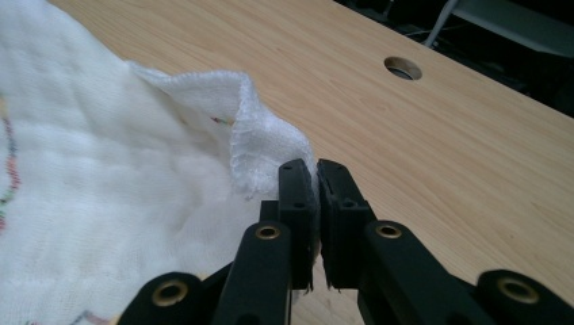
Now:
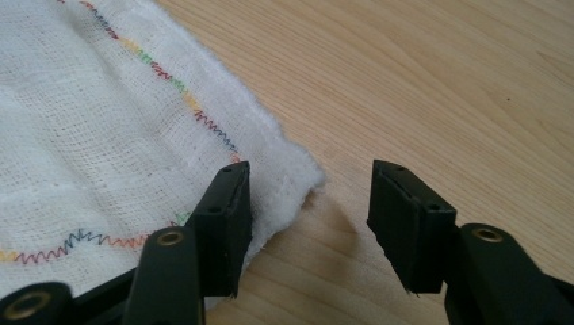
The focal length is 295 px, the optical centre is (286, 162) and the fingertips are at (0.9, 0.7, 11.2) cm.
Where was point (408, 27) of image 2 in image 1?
[438, 178]
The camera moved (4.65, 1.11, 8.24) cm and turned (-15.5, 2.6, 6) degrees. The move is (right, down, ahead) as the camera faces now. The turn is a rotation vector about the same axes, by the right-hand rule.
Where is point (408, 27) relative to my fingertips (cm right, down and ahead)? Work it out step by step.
Same point in image 1: (438, 178)
Lens distortion: small
Corrected for the turn = (438, 178) rotated by (15.5, -2.6, -6) degrees = (422, 82)
Shift in y = 82 - 27 = 55 px
Pixels from centre = 82 - 162 = -80 px
Depth = (focal length * move down - pixels from centre * move ahead) / shift = (295 * 1.11 - (-80) * 8.24) / 55 = (327.45 - (-659.2)) / 55 = 986.65 / 55 = 17.9 cm
Right of the camera = (x - centre x) * depth / focal length = (408 - 286) * 17.9 / 295 = 7.4 cm
Down from the camera = (y - centre y) * depth / focal length = (27 - 162) * 17.9 / 295 = -8.2 cm
Offset = (right, down, depth) - fingertips = (7.4, -8.2, 17.9) - (0.9, 0.7, 11.2) = (6.5, -8.9, 6.7) cm
Between the fingers? no
